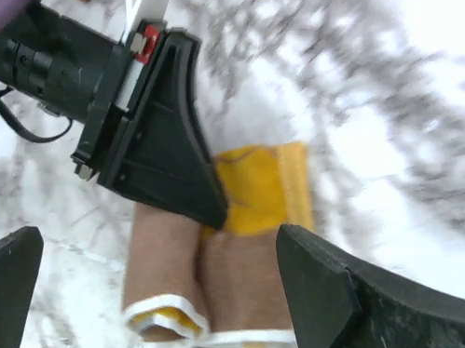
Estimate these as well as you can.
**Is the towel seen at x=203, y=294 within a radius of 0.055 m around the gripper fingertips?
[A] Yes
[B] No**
[B] No

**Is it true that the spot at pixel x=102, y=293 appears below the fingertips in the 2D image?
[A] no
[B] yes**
[B] yes

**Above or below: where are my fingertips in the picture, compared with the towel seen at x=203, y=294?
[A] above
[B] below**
[A] above

